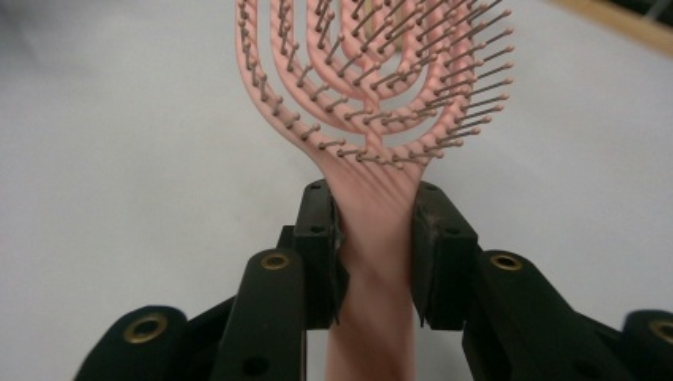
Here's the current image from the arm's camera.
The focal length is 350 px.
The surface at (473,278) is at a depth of 7.0 cm.
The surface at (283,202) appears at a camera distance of 19.7 cm.
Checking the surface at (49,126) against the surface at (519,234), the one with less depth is the surface at (519,234).
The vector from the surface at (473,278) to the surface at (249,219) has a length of 14.2 cm.
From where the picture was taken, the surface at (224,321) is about 6.5 cm away.
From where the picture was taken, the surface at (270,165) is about 21.2 cm away.
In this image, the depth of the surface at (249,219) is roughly 19.0 cm.
